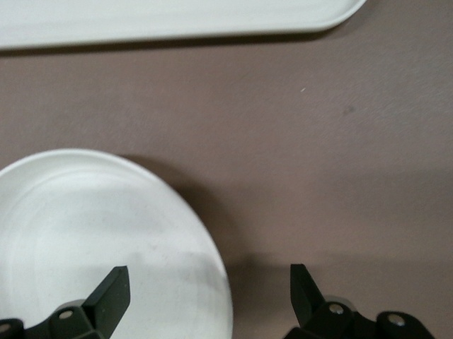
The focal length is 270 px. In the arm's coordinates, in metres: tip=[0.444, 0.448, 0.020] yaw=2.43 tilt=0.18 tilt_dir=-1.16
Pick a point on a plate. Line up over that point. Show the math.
Plate: at (93, 233)
Spot straight below the gripper: (213, 264)
Gap right in the picture: about -0.087 m
Gap up in the picture: about 0.016 m
Picture right, in the arm's axes = (cos(yaw), sin(yaw)) = (cos(2.43), sin(2.43)) = (-0.757, 0.653)
Picture up, in the arm's axes = (-sin(yaw), cos(yaw)) = (-0.653, -0.757)
Move = gap right * picture right + gap up * picture up = -0.087 * (-0.757, 0.653) + 0.016 * (-0.653, -0.757) = (0.055, -0.069) m
Target = tip + move = (0.444, 0.448) + (0.055, -0.069) = (0.499, 0.379) m
Length of the move = sqrt(0.055^2 + (-0.069)^2) = 0.088 m
Already lined up (within 0.02 m)? 0.088 >= 0.02, so no
